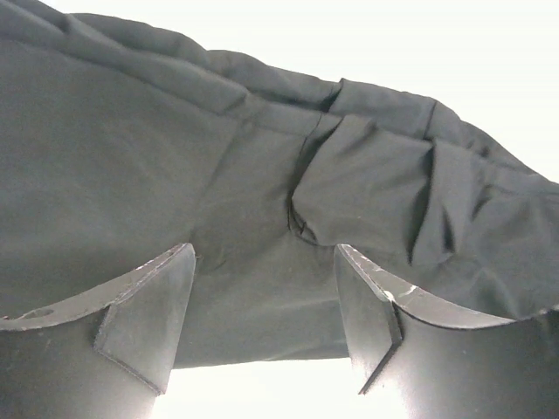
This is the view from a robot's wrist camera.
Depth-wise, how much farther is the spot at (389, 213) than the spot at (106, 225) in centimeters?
9
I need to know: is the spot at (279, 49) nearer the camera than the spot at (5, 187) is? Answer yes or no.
no
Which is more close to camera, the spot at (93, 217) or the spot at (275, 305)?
spot at (93, 217)
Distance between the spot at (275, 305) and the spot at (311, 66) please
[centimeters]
21
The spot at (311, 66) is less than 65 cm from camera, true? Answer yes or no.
yes
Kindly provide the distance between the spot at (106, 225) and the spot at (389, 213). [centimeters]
23
